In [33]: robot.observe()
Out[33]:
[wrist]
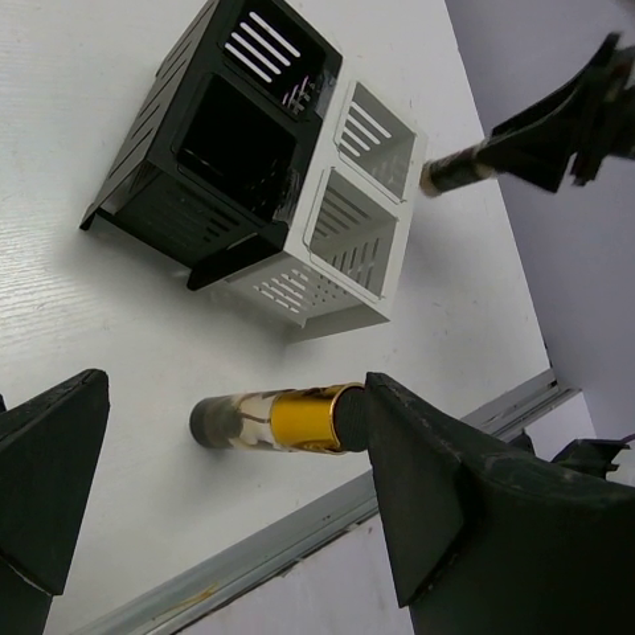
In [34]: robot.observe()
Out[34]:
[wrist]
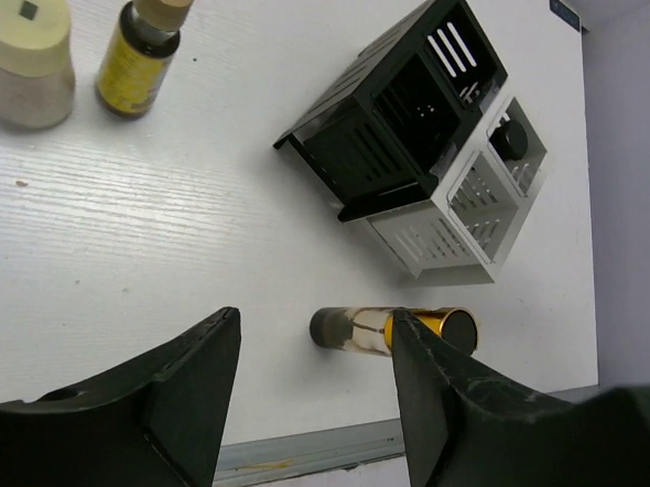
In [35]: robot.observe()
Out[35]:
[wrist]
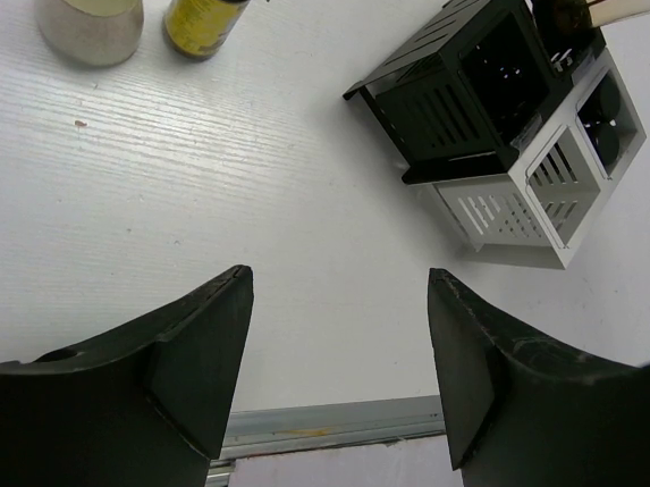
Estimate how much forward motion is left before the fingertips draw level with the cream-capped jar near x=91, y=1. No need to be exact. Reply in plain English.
15 cm from the fingertips.
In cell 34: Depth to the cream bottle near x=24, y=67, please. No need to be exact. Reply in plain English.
Its depth is about 24 cm.
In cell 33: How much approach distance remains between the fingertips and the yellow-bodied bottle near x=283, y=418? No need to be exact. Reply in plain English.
8 cm more.
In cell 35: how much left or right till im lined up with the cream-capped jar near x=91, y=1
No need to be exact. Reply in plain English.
13 cm left.
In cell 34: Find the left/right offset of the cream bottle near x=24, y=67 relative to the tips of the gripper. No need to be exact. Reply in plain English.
My estimate is 17 cm left.
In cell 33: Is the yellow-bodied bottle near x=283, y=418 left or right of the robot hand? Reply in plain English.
I'm going with right.
